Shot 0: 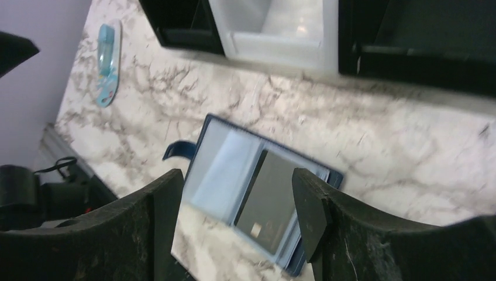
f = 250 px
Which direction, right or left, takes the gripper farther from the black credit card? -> left
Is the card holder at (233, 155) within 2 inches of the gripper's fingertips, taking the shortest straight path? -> no
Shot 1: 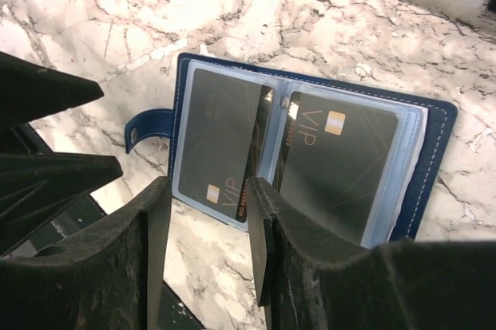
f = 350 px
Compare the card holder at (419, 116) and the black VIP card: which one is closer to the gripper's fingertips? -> black VIP card
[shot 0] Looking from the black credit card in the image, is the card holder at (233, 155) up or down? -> up
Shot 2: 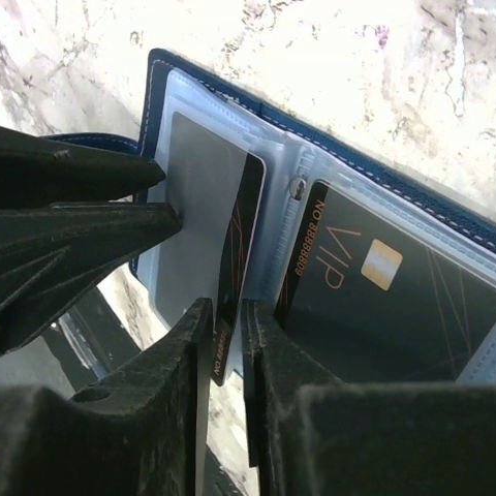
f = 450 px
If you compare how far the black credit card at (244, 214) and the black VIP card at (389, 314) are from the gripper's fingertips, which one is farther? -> black VIP card
